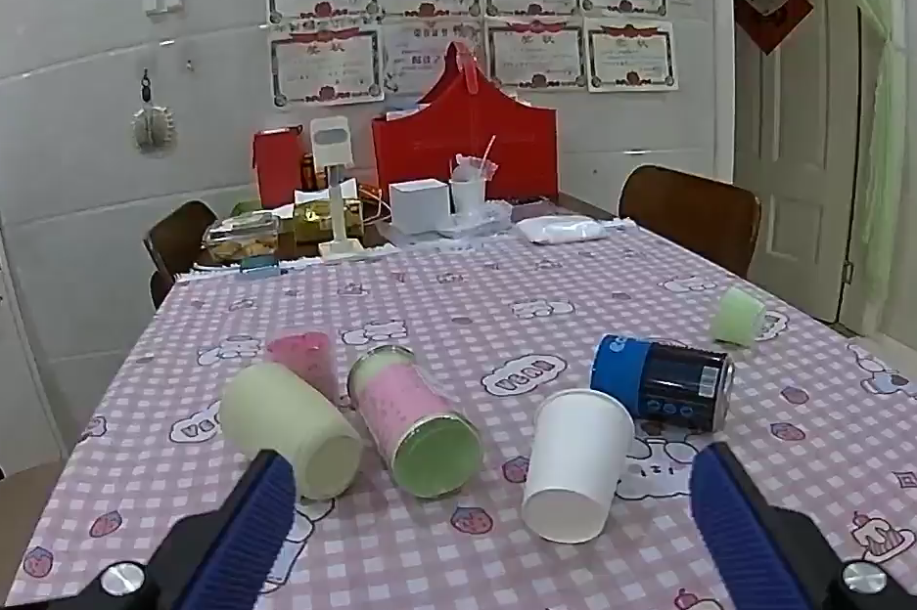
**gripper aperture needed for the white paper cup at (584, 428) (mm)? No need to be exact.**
Approximately 58 millimeters.

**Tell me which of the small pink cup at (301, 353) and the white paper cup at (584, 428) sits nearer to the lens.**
The white paper cup.

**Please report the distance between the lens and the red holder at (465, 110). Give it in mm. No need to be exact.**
Approximately 1278 millimeters.

